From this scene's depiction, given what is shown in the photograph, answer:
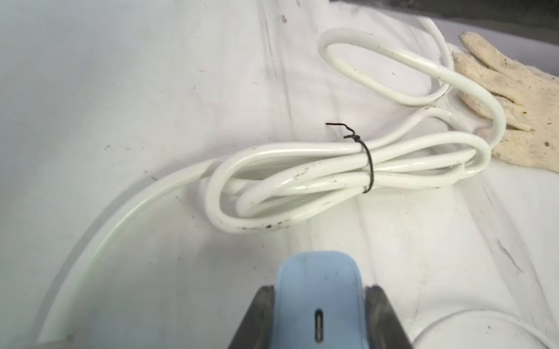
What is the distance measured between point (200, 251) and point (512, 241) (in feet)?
0.627

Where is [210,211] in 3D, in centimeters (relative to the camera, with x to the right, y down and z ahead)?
(-3.2, 1.6, 15.6)

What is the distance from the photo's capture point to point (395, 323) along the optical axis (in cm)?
7.9

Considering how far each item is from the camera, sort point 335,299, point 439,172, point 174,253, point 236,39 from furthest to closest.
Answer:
1. point 236,39
2. point 439,172
3. point 174,253
4. point 335,299

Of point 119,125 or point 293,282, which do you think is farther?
point 119,125

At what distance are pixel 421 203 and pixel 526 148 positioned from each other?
0.384ft

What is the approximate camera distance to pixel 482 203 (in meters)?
0.190

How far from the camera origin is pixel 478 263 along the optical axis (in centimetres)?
17.2

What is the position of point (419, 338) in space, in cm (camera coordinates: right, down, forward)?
(7.2, 7.7, 15.3)

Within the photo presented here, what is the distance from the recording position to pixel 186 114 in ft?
0.593

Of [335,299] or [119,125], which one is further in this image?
[119,125]

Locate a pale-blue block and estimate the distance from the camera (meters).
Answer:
(317, 329), 0.085 meters

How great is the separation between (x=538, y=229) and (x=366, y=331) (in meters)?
0.188

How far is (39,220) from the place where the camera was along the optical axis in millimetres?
150

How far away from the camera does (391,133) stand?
18.1 cm

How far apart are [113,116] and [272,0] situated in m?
0.146

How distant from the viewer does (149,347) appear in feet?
0.454

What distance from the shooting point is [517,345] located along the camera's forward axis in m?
0.158
